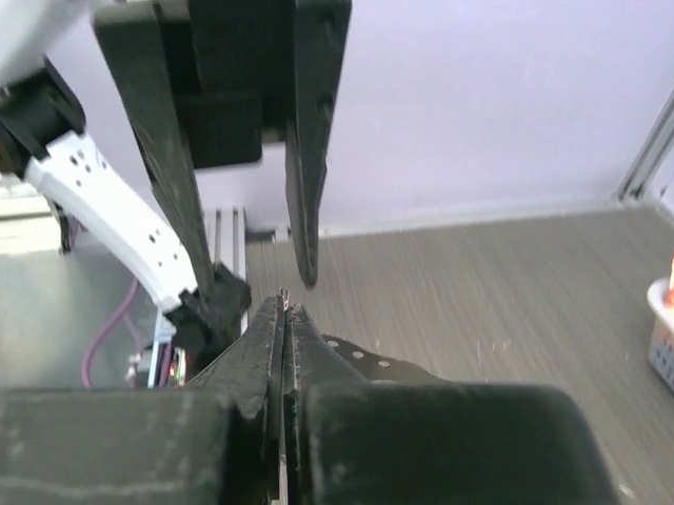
Q: How far does the spot at (640, 62) lie from the point of view of this shot, in mm? No need to be exact.
A: 738 millimeters.
Q: Please tell me the depth of the spot at (628, 425) as seen from the camera. Use mm. No need to be exact.
A: I'd say 536 millimeters.
Q: How far into the scene is the spot at (656, 233), counting from the camera, in mm? No need to be exact.
A: Roughly 783 millimeters.
Q: The spot at (129, 298) is how far from the camera, in mm? No need to be exact.
A: That's 646 millimeters.
Q: In terms of distance to the camera, which is greater: the spot at (469, 355) or the spot at (275, 158)?
A: The spot at (275, 158), I'd say.
Q: does the spot at (407, 357) exceed 300 millimeters in distance from the camera
(yes/no)
A: Yes.
Q: what is distance between the spot at (275, 158) and the spot at (640, 62)
Use mm. No need to be exact.
A: Best guess: 578 millimeters.
